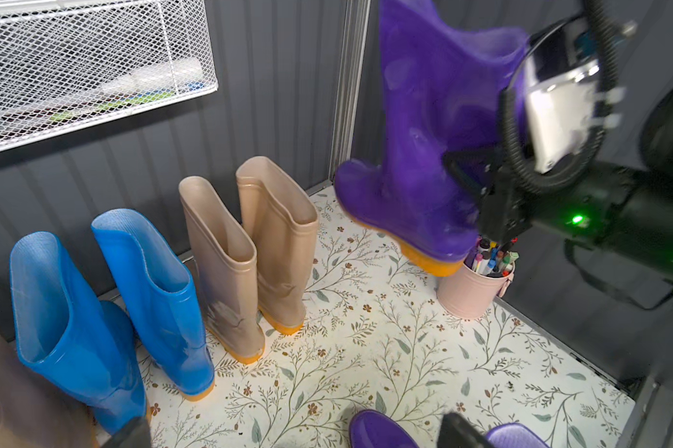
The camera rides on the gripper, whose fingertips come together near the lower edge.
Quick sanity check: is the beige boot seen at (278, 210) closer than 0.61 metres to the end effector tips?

Yes

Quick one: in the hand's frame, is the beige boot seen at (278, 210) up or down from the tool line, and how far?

0.065 metres down

